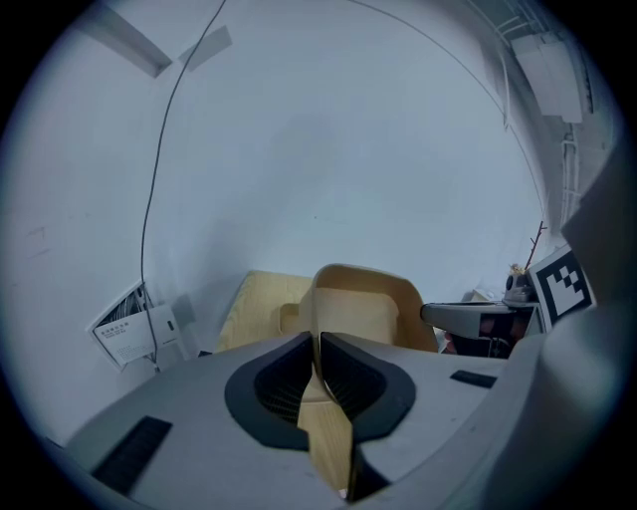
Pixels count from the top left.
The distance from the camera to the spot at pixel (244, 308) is 37.6 centimeters.
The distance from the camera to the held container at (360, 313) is 15.4 centimeters.
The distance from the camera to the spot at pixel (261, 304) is 40.9 centimeters.
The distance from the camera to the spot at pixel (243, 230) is 49.4 centimeters.
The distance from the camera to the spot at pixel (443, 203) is 55.8 centimeters.
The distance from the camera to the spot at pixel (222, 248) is 50.4 centimeters.
